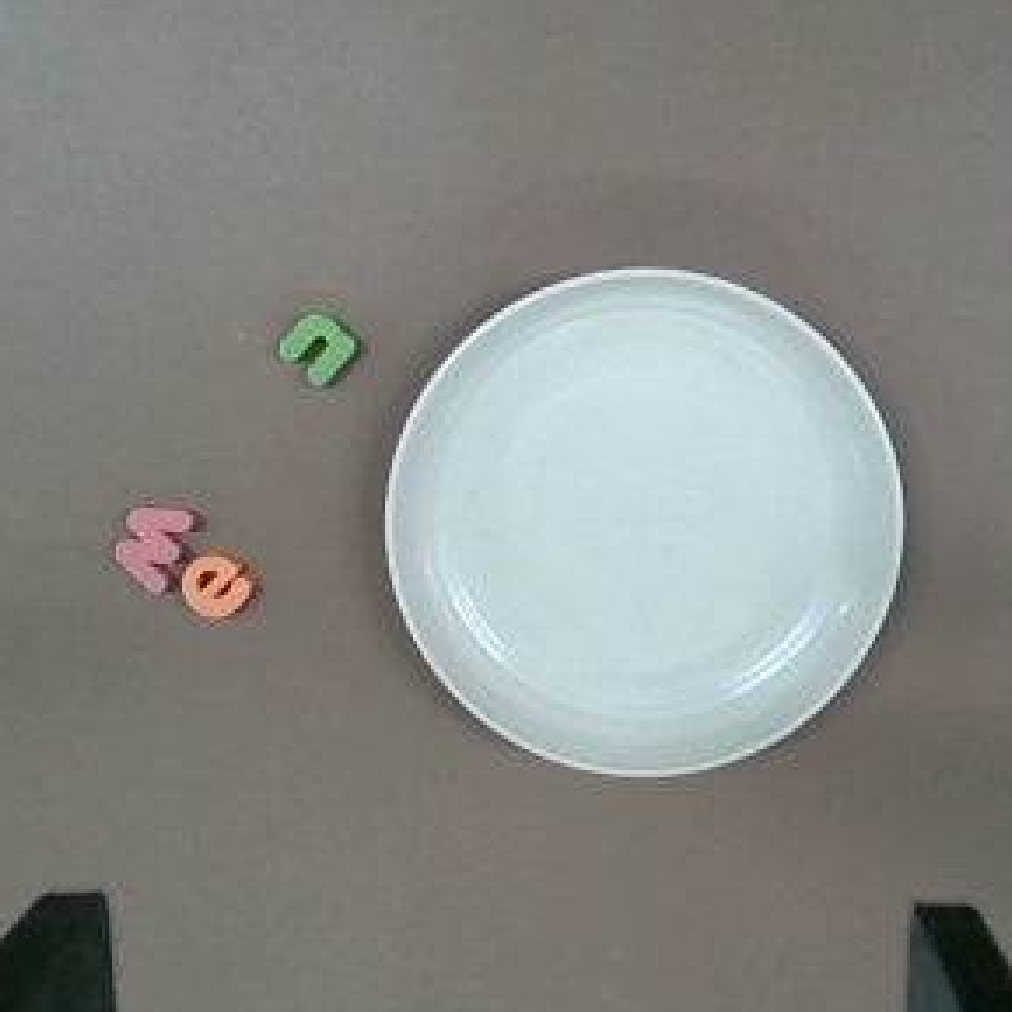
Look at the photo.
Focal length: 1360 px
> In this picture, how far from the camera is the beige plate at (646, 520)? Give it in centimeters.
Around 53.7cm.
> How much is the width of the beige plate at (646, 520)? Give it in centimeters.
Around 20.0cm.
